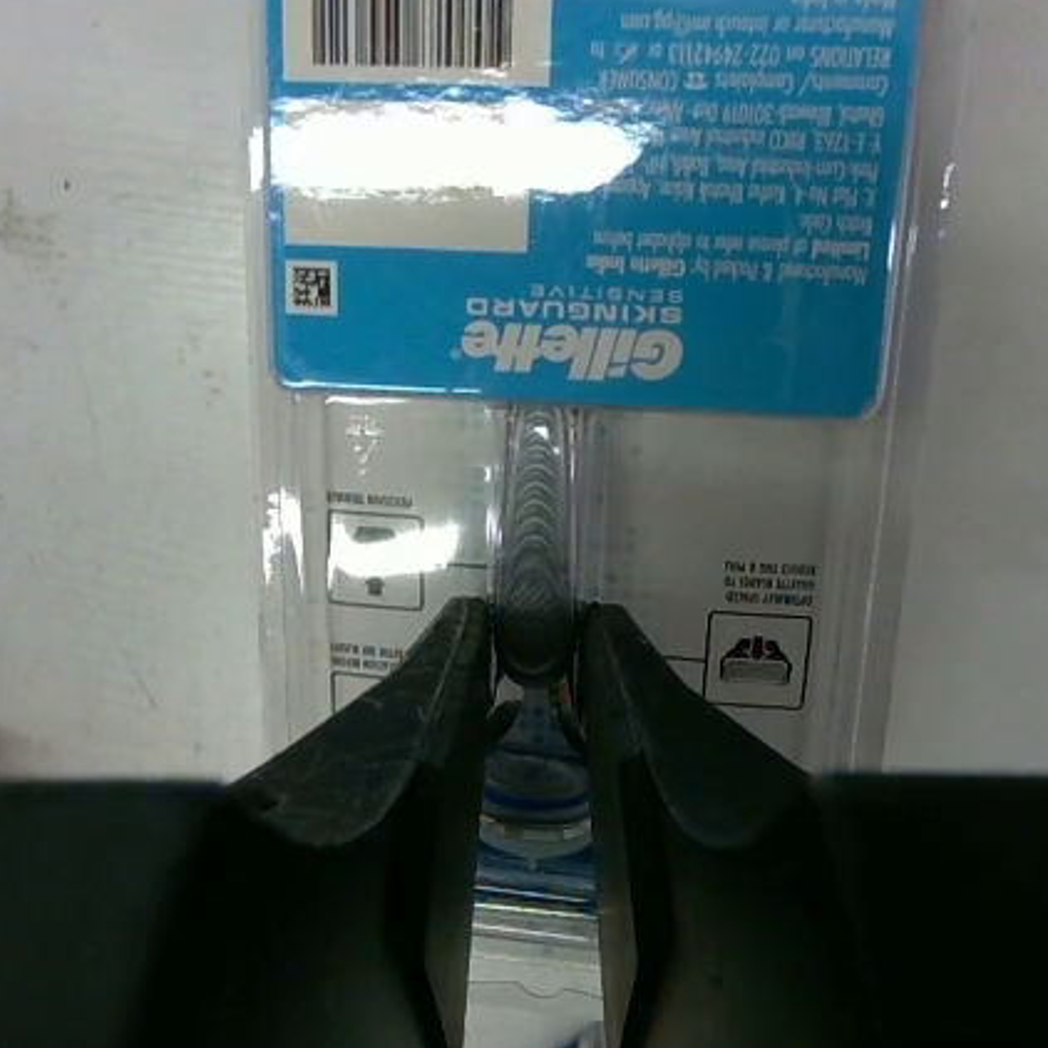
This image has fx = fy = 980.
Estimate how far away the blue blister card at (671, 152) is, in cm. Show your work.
Actual span ≈ 7.9 cm
Edges: (269, 152), (907, 152)
Span in the image = 907 - 269 = 638 px
Depth = focal length · actual span / span in the image = 980 · 7.9 / 638 = 12.1 cm
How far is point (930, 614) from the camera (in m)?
0.230
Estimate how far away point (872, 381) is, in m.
0.122
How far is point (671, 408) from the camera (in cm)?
12.6
